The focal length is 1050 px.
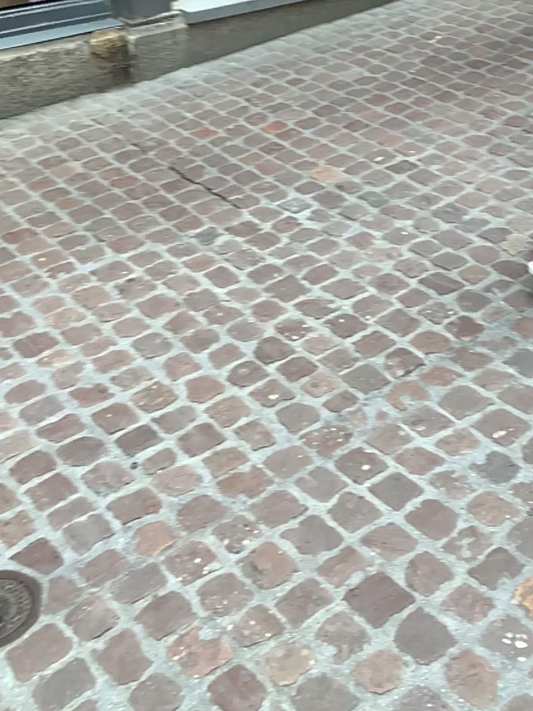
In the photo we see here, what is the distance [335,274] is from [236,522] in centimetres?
98

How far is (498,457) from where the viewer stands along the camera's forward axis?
2300 mm

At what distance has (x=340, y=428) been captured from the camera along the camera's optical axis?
2437 millimetres

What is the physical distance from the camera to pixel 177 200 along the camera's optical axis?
3413mm

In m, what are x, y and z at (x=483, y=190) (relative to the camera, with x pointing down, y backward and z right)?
(-0.53, -3.31, 0.70)

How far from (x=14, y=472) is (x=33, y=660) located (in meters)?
0.54

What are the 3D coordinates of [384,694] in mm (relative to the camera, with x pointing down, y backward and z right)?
(574, -1824, 202)

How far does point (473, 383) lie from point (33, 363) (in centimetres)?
111

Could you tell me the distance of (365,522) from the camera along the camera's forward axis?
2.18 m

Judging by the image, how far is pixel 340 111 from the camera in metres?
3.91

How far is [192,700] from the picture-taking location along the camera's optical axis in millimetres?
1859

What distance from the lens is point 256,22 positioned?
452cm

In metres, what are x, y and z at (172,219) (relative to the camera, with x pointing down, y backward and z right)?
(-0.42, -3.31, -0.30)

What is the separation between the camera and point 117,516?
2258 millimetres

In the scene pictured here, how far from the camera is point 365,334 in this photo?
2731 mm

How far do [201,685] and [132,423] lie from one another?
0.78 metres
